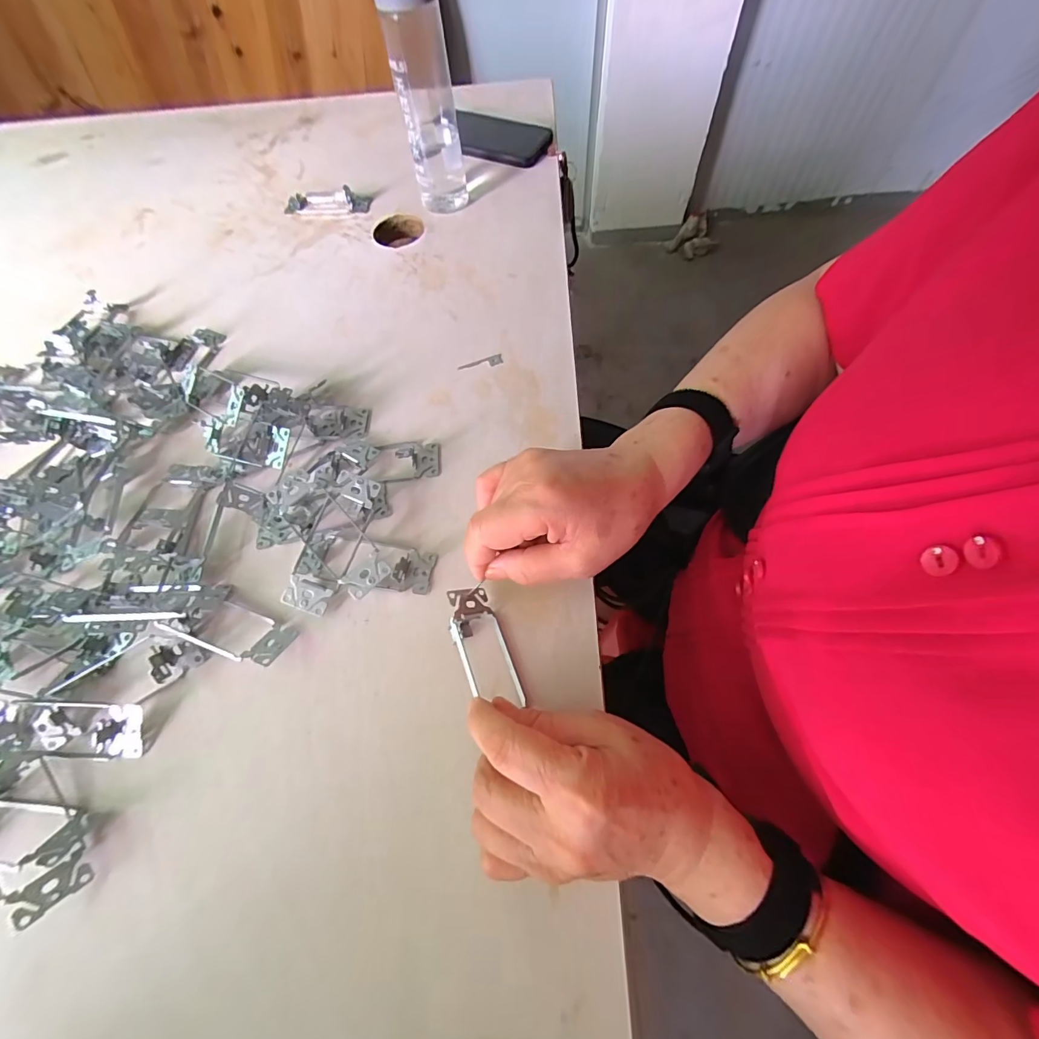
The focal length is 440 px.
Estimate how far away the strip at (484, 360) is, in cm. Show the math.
Edges: (458, 370), (502, 356)
Actual size: about 4.4 cm
Apparent size = sqrt((502 - 458)^2 + (370 - 356)^2) = 46 px
Depth = focal length * actual size / apparent size = 440 * 4.4 / 46 = 42.1 cm
